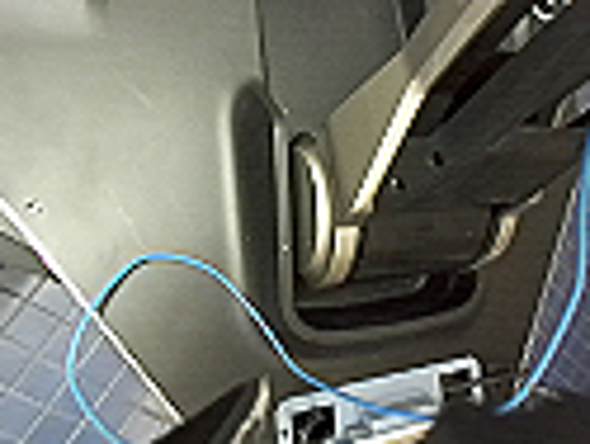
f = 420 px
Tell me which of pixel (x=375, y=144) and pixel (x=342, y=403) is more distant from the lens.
pixel (x=342, y=403)

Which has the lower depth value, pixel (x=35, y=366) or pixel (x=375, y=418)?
pixel (x=375, y=418)

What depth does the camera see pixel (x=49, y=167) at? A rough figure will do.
~0.32 m

